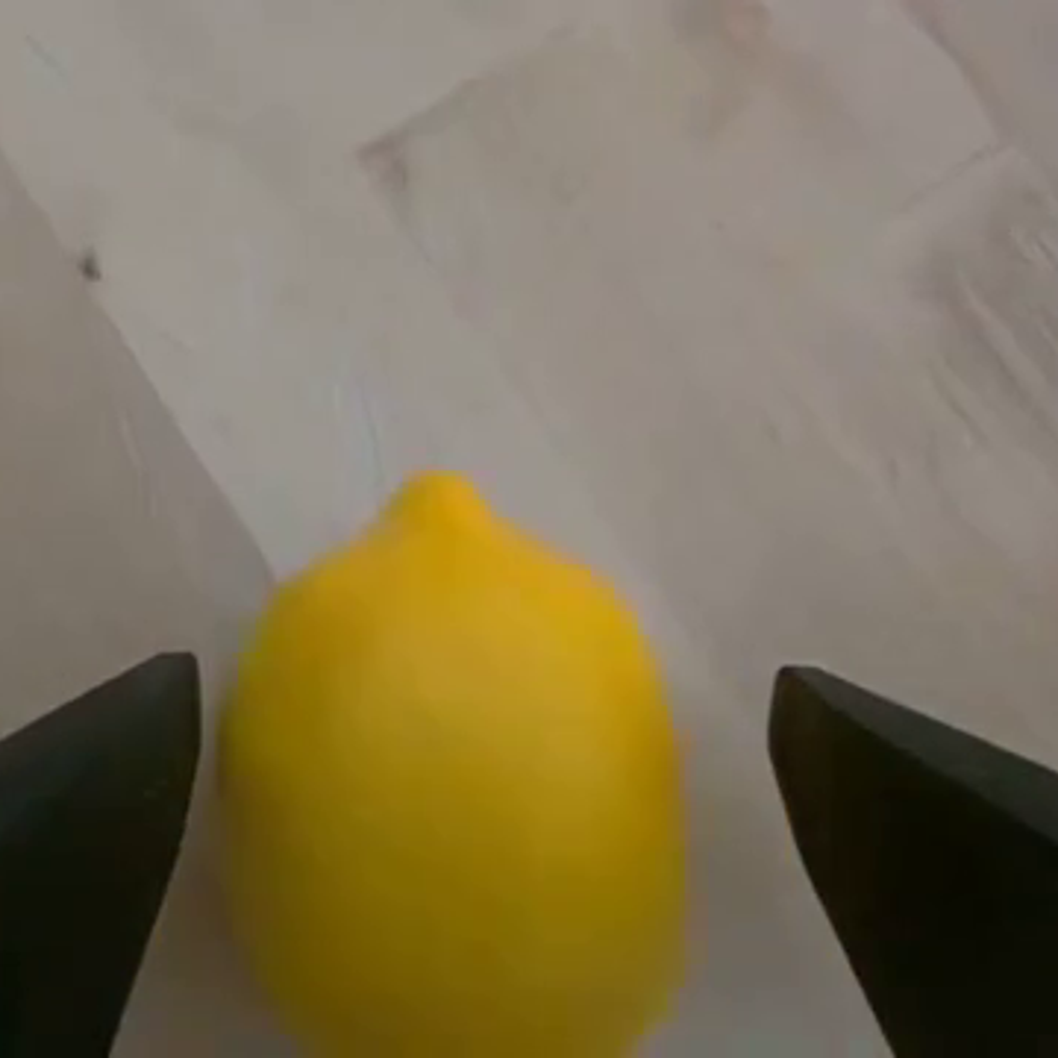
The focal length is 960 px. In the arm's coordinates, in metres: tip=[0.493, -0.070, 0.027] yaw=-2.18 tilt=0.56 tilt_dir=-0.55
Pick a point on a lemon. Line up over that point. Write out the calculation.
Lemon: pixel (459, 777)
Where the gripper would land: (500, 695)
Gap right in the image ≈ -0.005 m
Gap up in the image ≈ -0.008 m
Image right, in the arm's axes = (cos(yaw), sin(yaw)) = (cos(-2.18), sin(-2.18)) = (-0.572, -0.820)
Image up, in the arm's axes = (-sin(yaw), cos(yaw)) = (0.820, -0.572)
Move = gap right · image right + gap up · image up = -0.005 · (-0.572, -0.820) + (-0.008) · (0.820, -0.572) = (-0.004, 0.009) m
Goal = tip + move = (0.493, -0.070) + (-0.004, 0.009) = (0.489, -0.061) m
Distance to move = √((-0.004)² + 0.009²) = 0.010 m
Lined up to begin with (within 0.02 m)? 0.010 < 0.02, so yes
